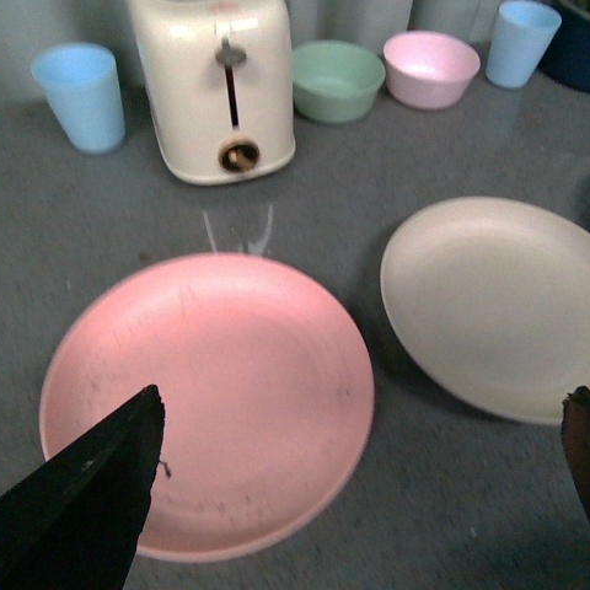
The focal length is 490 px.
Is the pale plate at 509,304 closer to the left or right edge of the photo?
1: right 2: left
1
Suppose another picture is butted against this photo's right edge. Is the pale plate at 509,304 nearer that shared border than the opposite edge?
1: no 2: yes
2
